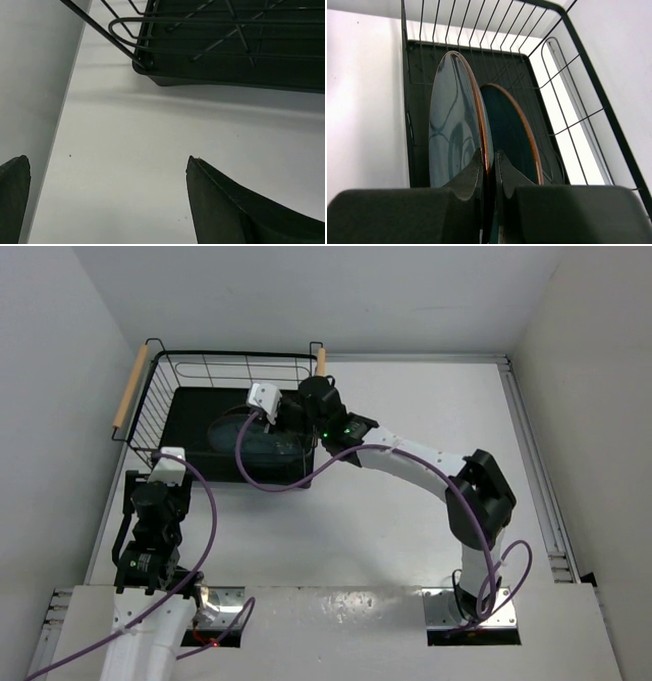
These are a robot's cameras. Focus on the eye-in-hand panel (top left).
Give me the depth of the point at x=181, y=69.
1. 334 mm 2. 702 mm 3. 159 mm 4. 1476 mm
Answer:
1
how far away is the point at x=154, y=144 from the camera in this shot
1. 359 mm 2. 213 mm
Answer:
1
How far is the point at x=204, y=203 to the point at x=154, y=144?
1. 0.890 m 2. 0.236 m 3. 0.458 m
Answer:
2
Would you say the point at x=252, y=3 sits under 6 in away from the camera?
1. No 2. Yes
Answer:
1
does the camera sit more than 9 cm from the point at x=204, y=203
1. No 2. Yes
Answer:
2
